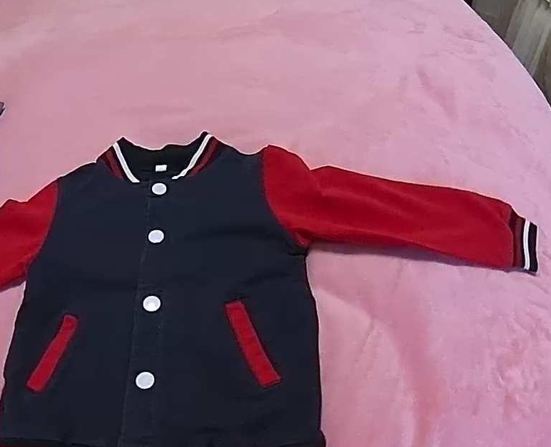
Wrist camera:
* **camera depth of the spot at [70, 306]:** 40 cm
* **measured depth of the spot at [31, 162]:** 56 cm
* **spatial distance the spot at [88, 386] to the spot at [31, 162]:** 37 cm
